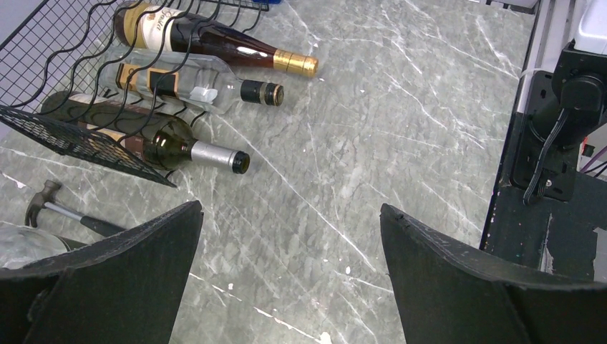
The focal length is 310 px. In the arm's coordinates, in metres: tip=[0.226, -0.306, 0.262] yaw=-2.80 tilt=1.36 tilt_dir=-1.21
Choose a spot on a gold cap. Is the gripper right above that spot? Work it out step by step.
Gold cap: at (291, 62)
Going straight down, the gripper lands at: (313, 283)
Error right in the picture ~ -0.029 m
Error up in the picture ~ 0.298 m
Picture right, in the arm's axes = (cos(yaw), sin(yaw)) = (cos(-2.80), sin(-2.80)) = (-0.942, -0.335)
Picture up, in the arm's axes = (-sin(yaw), cos(yaw)) = (0.335, -0.942)
Move = error right * picture right + error up * picture up = -0.029 * (-0.942, -0.335) + 0.298 * (0.335, -0.942) = (0.127, -0.271) m
Goal = tip + move = (0.226, -0.306) + (0.127, -0.271) = (0.353, -0.577) m
Length of the move = sqrt(0.127**2 + (-0.271)**2) = 0.299 m
Lined up (within 0.02 m)? 0.299 >= 0.02, so no
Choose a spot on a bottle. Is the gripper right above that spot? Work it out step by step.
Bottle: at (163, 145)
Going straight down, the gripper lands at: (313, 283)
Error right in the picture ~ -0.184 m
Error up in the picture ~ 0.152 m
Picture right, in the arm's axes = (cos(yaw), sin(yaw)) = (cos(-2.80), sin(-2.80)) = (-0.942, -0.335)
Picture up, in the arm's axes = (-sin(yaw), cos(yaw)) = (0.335, -0.942)
Move = error right * picture right + error up * picture up = -0.184 * (-0.942, -0.335) + 0.152 * (0.335, -0.942) = (0.224, -0.082) m
Goal = tip + move = (0.226, -0.306) + (0.224, -0.082) = (0.450, -0.388) m
Length of the move = sqrt(0.224**2 + (-0.082)**2) = 0.239 m
Lined up (within 0.02 m)? 0.239 >= 0.02, so no
